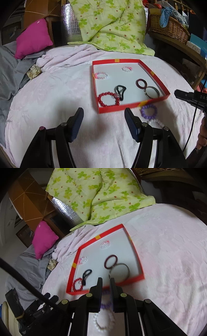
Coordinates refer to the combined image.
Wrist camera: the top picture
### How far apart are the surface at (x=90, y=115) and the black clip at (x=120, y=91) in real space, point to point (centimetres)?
approx 12.4 centimetres

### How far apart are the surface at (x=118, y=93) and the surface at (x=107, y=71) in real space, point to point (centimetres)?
approx 14.0 centimetres

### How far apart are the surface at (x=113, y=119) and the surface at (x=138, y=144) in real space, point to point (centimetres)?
approx 9.5 centimetres

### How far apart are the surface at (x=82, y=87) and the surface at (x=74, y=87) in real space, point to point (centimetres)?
approx 3.1 centimetres

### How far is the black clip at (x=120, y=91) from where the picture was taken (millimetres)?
The camera is 259 millimetres from the black clip at (x=120, y=91).

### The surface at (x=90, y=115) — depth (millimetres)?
206 millimetres or so.

